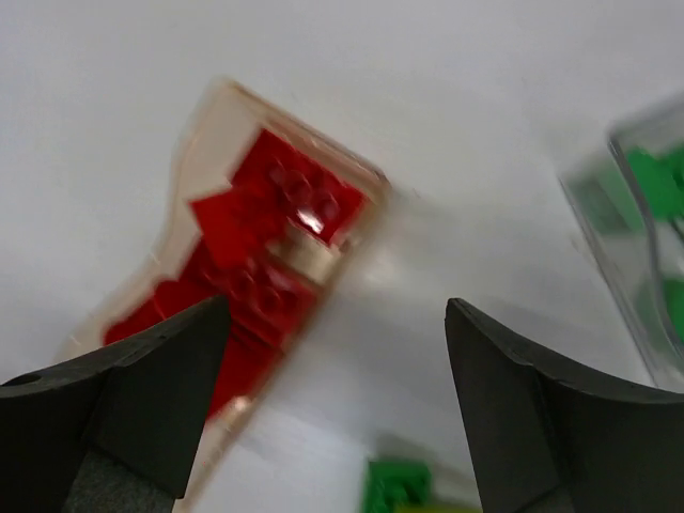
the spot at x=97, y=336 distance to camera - 0.24 m
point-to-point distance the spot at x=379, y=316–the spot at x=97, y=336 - 0.16 m
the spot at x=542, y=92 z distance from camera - 0.21 m
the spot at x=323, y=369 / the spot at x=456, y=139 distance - 0.14 m
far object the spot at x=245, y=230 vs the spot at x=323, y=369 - The spot at x=323, y=369
